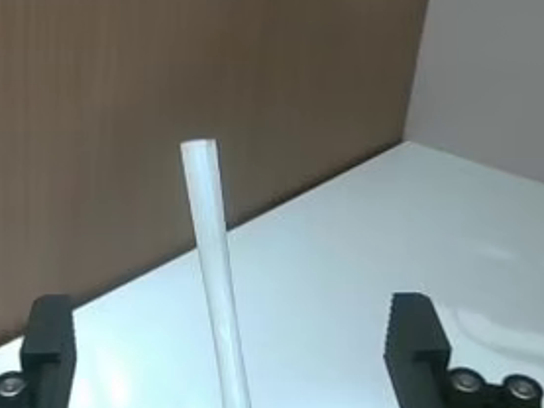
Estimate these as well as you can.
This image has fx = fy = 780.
The spot at (387,230) appears at a camera distance of 24.9 inches.
Between the spot at (250,189) and the spot at (132,359), the greater distance from the camera belongs to the spot at (250,189).
Measured from the camera, the closer of the spot at (503,212) and the spot at (413,83) is the spot at (503,212).
The spot at (387,230) lies at a distance from the spot at (250,189) of about 4.6 inches.
